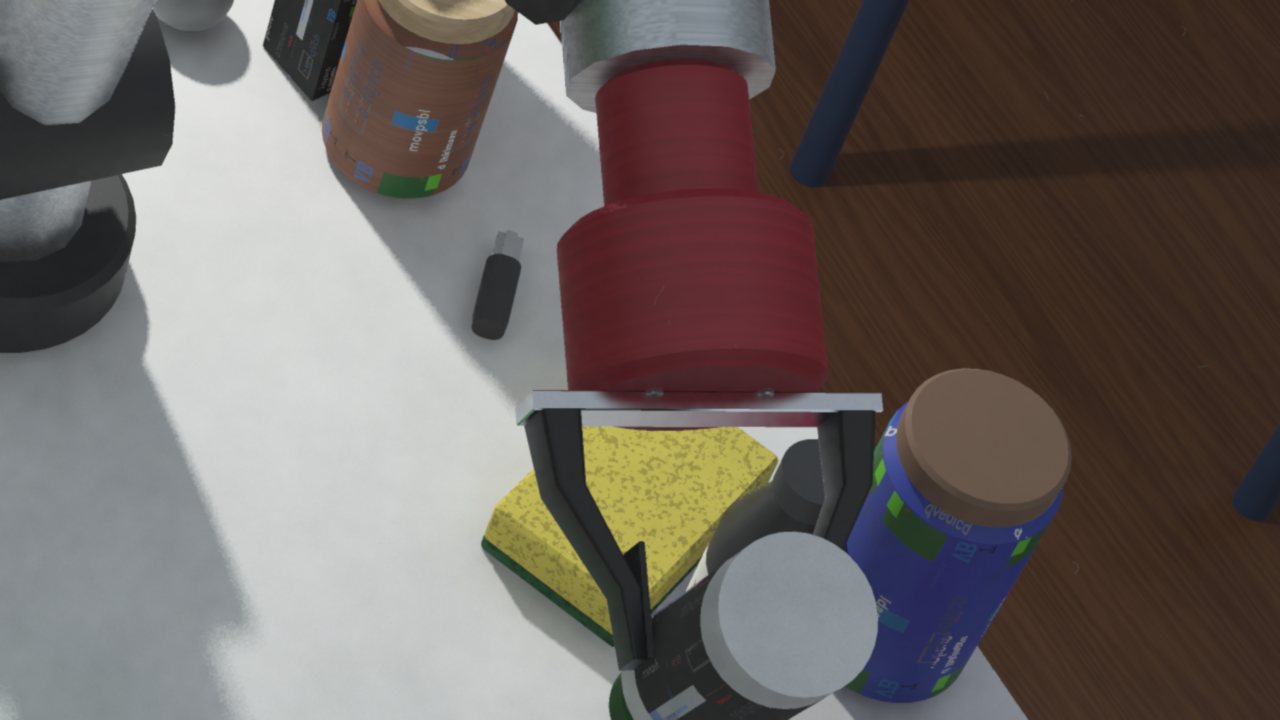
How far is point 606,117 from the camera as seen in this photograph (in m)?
1.106

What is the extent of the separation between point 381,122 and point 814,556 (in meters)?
0.607

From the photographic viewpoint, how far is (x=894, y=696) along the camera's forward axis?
4.991 feet

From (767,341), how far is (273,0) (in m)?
0.667

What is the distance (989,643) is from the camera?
239.5cm

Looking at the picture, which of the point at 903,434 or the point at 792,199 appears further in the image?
the point at 792,199

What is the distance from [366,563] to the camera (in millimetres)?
1508

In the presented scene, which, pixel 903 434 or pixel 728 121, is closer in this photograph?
pixel 728 121

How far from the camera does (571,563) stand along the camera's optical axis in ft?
4.918

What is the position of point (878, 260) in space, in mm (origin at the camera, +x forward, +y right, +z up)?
(2571, 163, 68)

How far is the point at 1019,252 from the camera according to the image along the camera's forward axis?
8.563ft

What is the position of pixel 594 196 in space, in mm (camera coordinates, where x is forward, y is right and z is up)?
(1659, -20, 72)

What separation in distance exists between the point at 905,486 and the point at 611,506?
0.456 feet

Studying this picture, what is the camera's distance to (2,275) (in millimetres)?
1504

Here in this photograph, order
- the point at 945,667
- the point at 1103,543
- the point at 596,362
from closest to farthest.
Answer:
the point at 596,362 < the point at 945,667 < the point at 1103,543

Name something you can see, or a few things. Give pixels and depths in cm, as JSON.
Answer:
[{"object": "bottle", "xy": [756, 637], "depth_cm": 100.9}]

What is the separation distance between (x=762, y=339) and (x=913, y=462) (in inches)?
14.92

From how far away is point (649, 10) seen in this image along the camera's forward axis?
1.094 m
